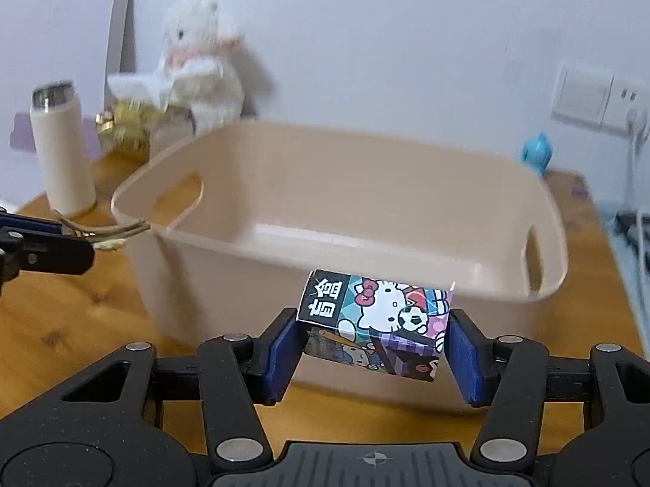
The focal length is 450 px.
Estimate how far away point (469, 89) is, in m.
0.677
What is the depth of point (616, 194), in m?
0.696
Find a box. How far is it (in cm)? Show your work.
Location: (374, 321)
Endpoints: (297, 313), (444, 337)
Apparent size = √((444 - 297)² + (337 - 313)²) = 149 px
True size ≈ 4.5 cm
Distance from the camera = focal length · true size / apparent size = 450 · 4.5 / 149 = 13.6 cm
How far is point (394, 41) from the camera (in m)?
0.668
